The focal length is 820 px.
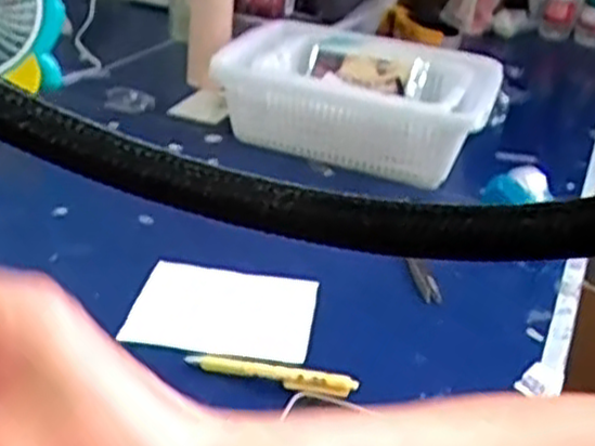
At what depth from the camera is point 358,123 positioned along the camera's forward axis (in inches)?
40.01

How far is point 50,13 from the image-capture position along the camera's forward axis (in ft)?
3.47

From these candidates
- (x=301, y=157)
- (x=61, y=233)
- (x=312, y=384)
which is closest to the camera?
(x=312, y=384)

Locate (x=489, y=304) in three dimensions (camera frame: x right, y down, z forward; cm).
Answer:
(18.4, 7.9, 78.3)

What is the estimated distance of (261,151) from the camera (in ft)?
3.53

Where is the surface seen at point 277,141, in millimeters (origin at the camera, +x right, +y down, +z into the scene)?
(-26, -108, 1083)

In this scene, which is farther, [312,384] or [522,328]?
[522,328]

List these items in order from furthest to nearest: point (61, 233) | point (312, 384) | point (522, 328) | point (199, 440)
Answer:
point (61, 233)
point (522, 328)
point (312, 384)
point (199, 440)

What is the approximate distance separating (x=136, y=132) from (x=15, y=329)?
0.85 m

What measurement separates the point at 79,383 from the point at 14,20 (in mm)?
918

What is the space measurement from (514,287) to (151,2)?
1.14 meters

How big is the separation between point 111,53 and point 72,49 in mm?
403

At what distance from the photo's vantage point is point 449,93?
1149 millimetres

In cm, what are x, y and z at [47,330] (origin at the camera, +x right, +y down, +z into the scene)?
(-7.5, 3.2, 24.8)

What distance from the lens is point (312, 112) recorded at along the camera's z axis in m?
1.02

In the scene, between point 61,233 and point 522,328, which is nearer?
point 522,328

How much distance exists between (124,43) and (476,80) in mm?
937

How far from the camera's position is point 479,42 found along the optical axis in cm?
188.3

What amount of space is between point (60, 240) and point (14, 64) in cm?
33.0

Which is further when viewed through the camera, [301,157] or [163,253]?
[301,157]

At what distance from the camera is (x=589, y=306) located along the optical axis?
113.7 centimetres

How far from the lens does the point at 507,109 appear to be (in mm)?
1371

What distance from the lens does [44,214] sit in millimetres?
902
